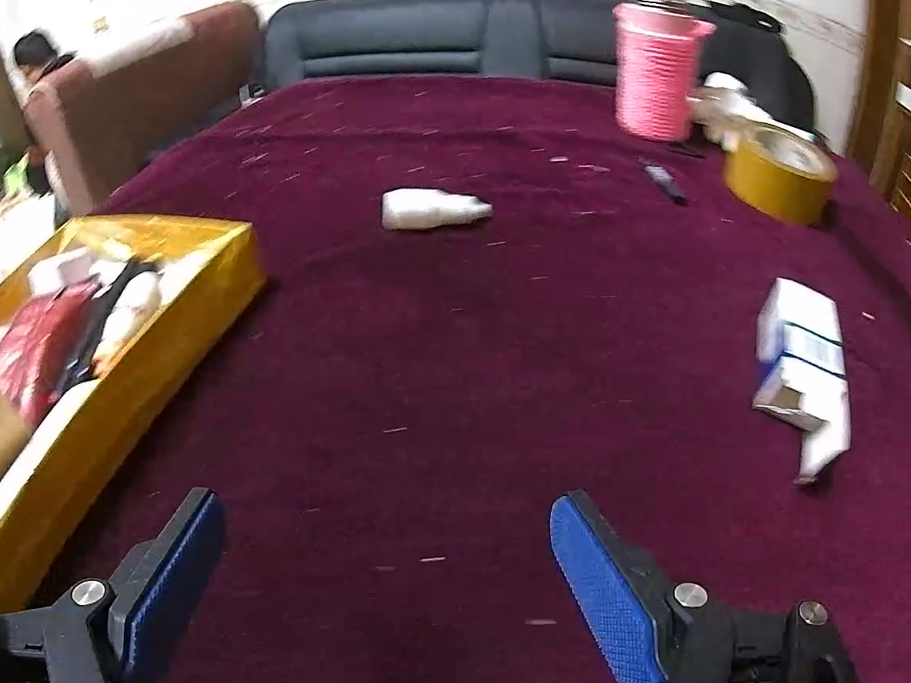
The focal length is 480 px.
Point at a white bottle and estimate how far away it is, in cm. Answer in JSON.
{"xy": [404, 207], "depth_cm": 31.9}
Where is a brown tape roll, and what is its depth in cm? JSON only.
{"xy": [777, 172], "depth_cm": 28.1}
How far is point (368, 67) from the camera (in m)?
1.351
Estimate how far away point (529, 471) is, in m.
0.197
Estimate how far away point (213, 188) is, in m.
0.446
